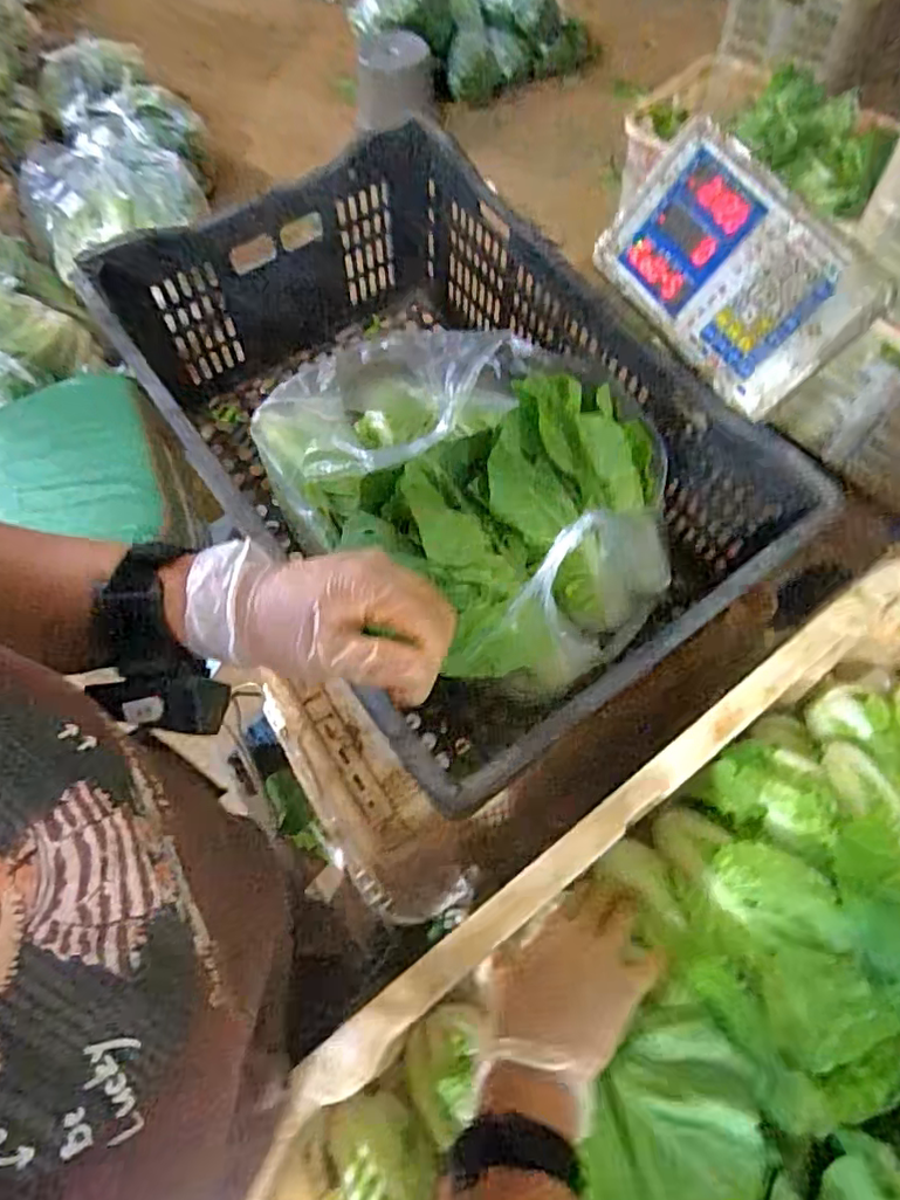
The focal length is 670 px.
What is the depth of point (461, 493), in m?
0.50
